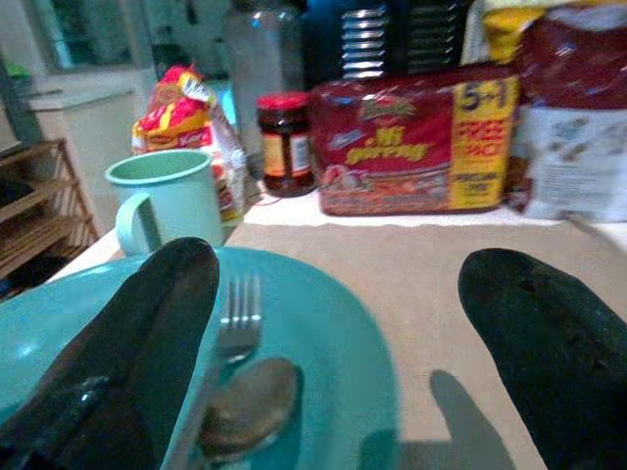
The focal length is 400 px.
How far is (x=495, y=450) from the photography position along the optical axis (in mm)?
165

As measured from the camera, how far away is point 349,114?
34.6 centimetres

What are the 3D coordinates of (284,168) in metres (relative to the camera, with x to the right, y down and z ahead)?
(-0.031, -0.065, 0.426)

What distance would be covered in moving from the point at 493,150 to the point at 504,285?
295 millimetres

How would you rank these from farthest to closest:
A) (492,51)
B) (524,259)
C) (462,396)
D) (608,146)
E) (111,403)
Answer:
1. (492,51)
2. (608,146)
3. (462,396)
4. (524,259)
5. (111,403)

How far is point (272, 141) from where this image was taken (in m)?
0.42

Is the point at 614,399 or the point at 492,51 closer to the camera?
the point at 614,399

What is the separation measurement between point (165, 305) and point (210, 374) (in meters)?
0.15

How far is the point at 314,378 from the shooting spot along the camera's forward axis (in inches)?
7.36

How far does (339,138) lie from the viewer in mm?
356

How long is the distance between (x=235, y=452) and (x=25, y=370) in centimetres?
13.6

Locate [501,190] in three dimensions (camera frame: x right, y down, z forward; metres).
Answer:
(0.175, -0.036, 0.368)

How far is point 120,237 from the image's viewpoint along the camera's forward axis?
26.6cm

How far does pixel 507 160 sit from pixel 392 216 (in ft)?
0.38

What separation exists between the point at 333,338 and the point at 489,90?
0.817 feet

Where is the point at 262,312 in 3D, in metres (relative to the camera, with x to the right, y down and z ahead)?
(-0.030, 0.050, 0.234)

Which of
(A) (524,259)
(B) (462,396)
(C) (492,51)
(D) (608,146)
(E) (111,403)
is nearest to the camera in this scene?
(E) (111,403)

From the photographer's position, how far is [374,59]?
51.0cm

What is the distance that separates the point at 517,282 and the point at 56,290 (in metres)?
0.26

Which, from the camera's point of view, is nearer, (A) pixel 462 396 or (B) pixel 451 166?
(A) pixel 462 396

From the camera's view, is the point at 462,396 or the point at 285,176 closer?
the point at 462,396

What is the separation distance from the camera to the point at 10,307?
0.748ft

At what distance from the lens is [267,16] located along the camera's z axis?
42.7 cm
